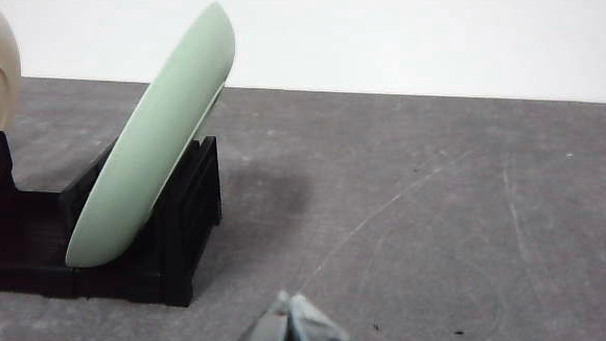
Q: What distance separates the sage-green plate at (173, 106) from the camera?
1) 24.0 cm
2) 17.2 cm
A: 1) 24.0 cm
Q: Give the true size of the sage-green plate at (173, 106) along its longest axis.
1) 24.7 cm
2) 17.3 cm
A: 2) 17.3 cm
